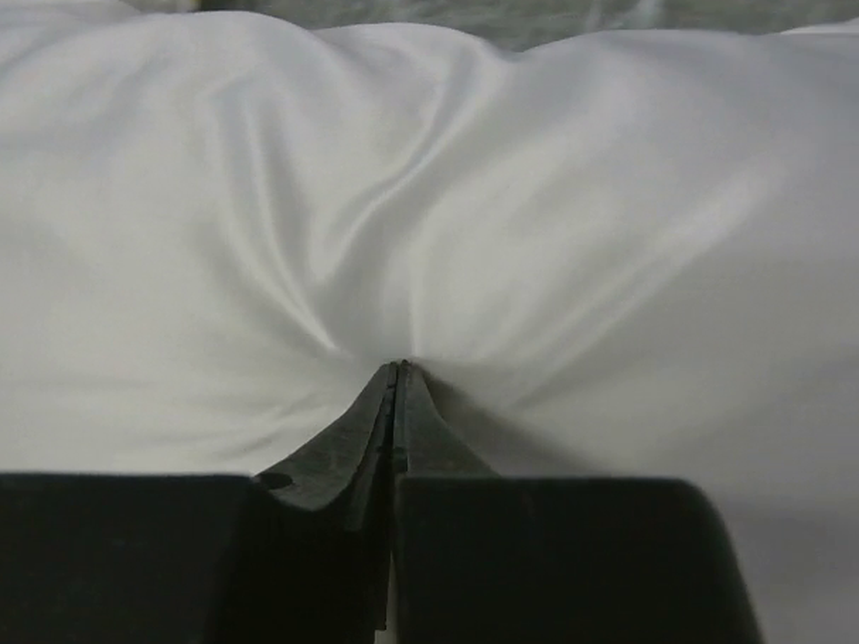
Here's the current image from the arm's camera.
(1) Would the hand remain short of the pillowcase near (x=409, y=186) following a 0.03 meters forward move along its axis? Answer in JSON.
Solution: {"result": true}
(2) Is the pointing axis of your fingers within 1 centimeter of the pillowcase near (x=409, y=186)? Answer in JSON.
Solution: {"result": false}
